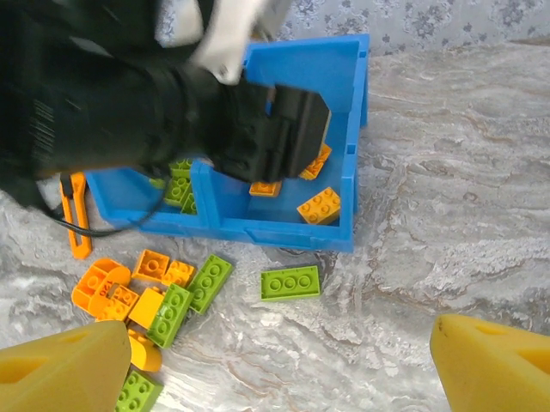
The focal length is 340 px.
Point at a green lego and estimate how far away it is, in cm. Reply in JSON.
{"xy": [170, 313], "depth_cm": 37.3}
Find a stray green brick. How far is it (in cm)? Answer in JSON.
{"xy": [176, 193], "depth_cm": 45.4}
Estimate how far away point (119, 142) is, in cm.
14.5
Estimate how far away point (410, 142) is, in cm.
43.2
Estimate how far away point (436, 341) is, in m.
0.09
